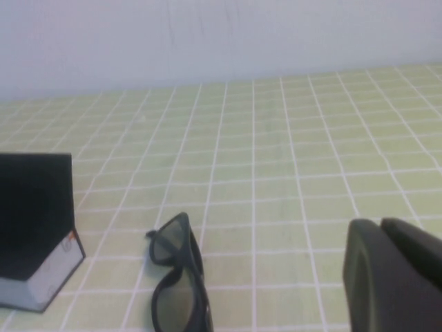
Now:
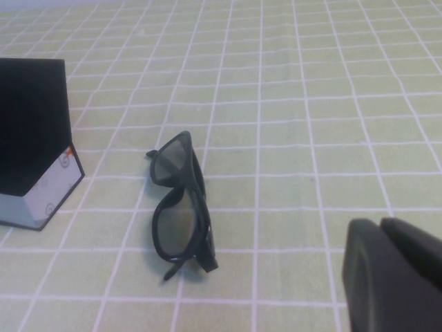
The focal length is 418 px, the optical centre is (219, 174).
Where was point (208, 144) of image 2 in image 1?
[206, 223]
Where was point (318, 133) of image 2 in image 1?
[311, 209]
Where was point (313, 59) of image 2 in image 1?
[302, 140]
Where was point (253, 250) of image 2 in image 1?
[252, 329]
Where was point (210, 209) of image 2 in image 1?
[209, 288]
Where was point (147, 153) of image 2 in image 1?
[147, 233]
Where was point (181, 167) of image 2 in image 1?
[180, 247]
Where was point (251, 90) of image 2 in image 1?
[245, 170]
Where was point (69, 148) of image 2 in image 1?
[71, 232]
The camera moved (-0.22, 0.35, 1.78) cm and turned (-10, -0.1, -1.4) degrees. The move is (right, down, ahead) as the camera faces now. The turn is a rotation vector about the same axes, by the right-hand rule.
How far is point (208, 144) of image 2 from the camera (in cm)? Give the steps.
Match in image 1: (206, 223)
Lens distortion: small
Corrected for the turn = (206, 223) rotated by (10, 0.1, 1.4) degrees = (206, 149)
Parallax in y = 149 - 144 = 5 px, too small to triangulate
Depth by eye ≈ 40.9 cm
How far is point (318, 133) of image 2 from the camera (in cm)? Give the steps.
Match in image 1: (311, 209)
Lens distortion: small
Corrected for the turn = (311, 209) rotated by (10, 0.1, 1.4) degrees = (312, 138)
Parallax in x = 312 - 318 = -6 px, too small to triangulate
Depth by eye ≈ 40.4 cm
